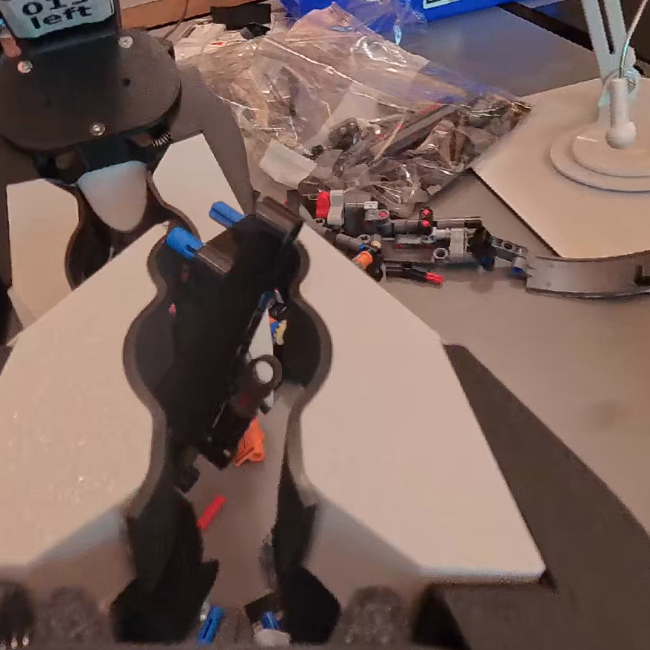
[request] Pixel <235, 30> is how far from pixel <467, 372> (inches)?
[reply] About 29.2in
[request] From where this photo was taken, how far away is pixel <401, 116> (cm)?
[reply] About 42.8cm
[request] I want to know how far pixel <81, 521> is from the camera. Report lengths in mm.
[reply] About 65mm
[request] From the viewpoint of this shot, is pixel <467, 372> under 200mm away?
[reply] Yep
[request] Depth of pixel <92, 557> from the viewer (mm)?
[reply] About 65mm
